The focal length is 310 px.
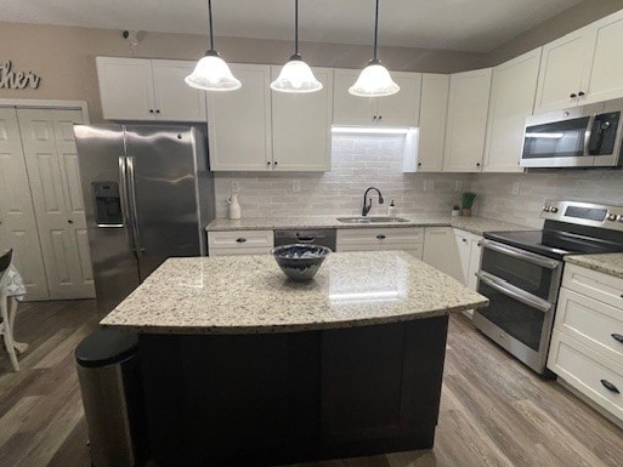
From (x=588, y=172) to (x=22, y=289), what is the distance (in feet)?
14.3

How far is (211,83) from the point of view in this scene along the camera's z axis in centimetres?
147

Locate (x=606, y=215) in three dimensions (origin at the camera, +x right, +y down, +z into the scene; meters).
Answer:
(2.05, -0.13, 2.12)

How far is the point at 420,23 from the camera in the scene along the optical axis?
279cm

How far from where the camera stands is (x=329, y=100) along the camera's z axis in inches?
120

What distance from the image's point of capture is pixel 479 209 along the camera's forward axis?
3547 mm

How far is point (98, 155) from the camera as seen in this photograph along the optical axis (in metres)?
2.54

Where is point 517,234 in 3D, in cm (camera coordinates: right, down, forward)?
(171, 1, 253)

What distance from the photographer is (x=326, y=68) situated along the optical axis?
298 cm

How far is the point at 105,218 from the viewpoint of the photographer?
263cm

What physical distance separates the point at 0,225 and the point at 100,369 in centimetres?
306

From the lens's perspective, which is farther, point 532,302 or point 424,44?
point 424,44

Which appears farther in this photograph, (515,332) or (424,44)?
(424,44)

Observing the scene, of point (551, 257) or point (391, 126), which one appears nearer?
point (551, 257)

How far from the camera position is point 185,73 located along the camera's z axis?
9.34 feet

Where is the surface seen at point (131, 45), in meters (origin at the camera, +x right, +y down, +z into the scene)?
(-1.74, -1.83, 2.97)

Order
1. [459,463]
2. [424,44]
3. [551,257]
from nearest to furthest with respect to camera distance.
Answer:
[459,463], [551,257], [424,44]

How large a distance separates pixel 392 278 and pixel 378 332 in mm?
275

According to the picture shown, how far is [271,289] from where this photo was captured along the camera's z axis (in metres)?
1.38

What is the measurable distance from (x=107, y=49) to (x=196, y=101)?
3.39ft

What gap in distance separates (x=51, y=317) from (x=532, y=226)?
15.5 feet

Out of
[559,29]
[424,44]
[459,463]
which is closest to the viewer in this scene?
[459,463]

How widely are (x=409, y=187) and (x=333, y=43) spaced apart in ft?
5.82
